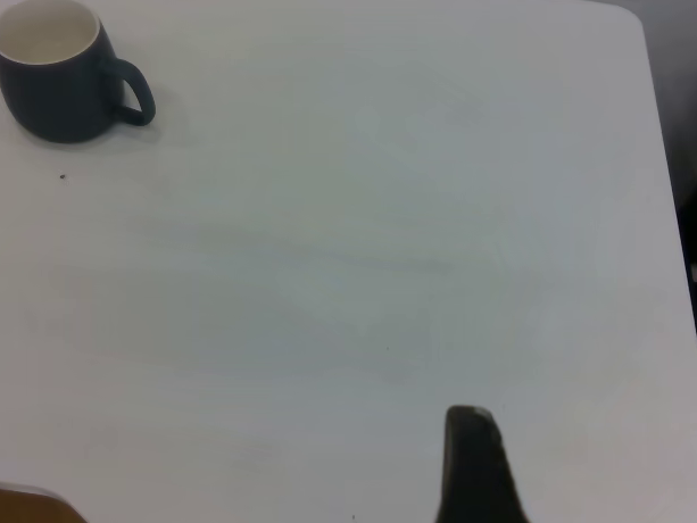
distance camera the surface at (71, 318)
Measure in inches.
Approximately 19.8 in.

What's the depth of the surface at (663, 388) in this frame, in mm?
It's about 518 mm away.

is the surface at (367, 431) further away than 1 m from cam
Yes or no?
no

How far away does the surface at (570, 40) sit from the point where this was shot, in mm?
The surface at (570, 40) sits about 703 mm away.

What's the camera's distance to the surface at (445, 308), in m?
About 0.535 m from the camera.

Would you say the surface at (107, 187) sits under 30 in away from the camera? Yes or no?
yes

